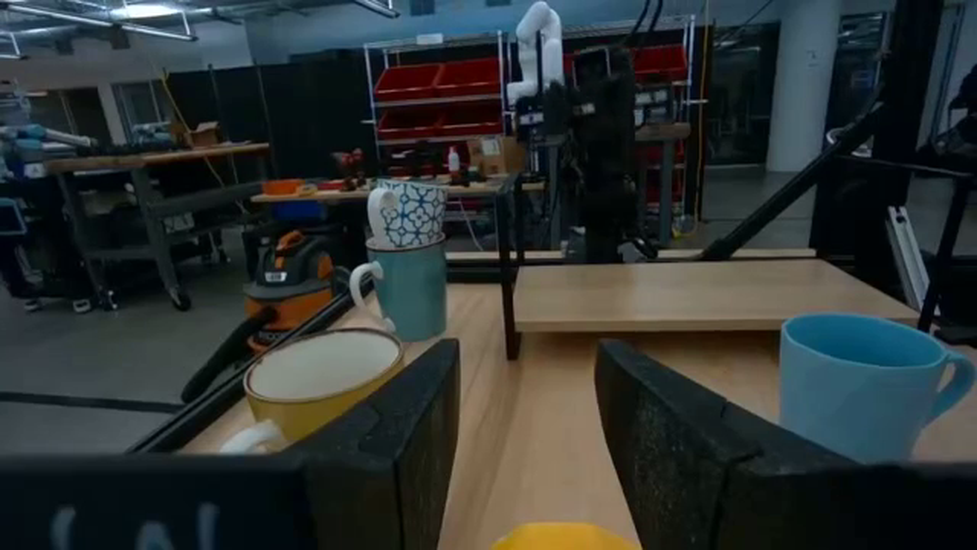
- Say whether the arm needs to shift left or right to align with the pale teal mug located at (852,367). Answer in a sentence.
- The pale teal mug located at (852,367) is positioned to the gripper's right.
- gripper to the yellow mug located at (313,376): go left or go right? Answer in a sentence.
- Relative to the end effector, the yellow mug located at (313,376) falls on the left.
- How far ahead, along the approach direction, is the pale teal mug located at (852,367) from the gripper fingers? Report lengths in centimeters. A rough figure will do. Answer in a sentence.
- The forward offset of the pale teal mug located at (852,367) from the gripper's fingertips along the gripper's pointing direction is 17 centimeters.
- How far forward, along the gripper's axis, is the yellow mug located at (313,376) from the tips of the jaws? Report lengths in centimeters. A rough figure will do. Answer in a sentence.
- Along where the gripper points, the separation between its tips and the yellow mug located at (313,376) is 15 centimeters.
